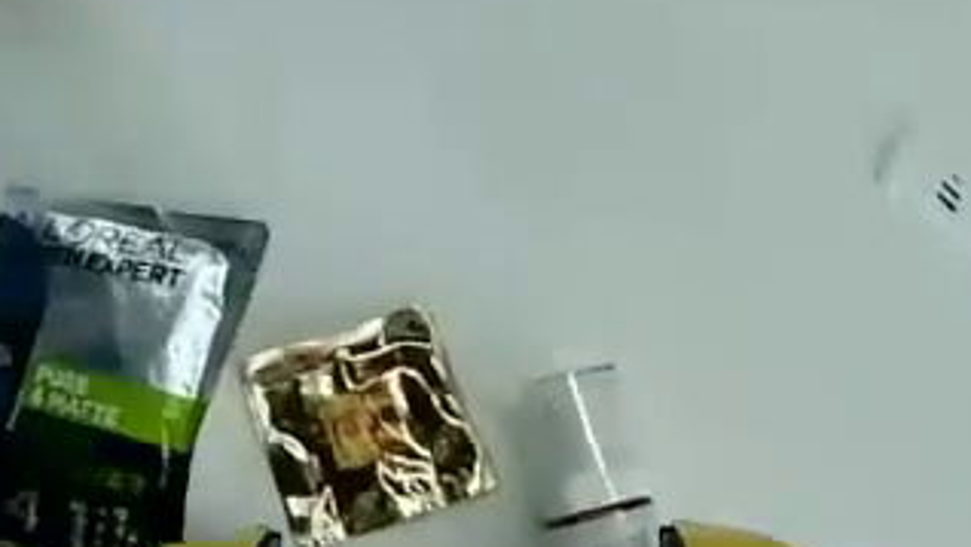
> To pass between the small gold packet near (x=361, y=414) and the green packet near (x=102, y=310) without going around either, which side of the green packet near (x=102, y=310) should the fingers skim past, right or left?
right
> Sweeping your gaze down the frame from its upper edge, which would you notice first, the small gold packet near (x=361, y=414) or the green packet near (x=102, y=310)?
the green packet
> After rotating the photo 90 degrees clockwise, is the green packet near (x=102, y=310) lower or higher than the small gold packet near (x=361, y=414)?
higher
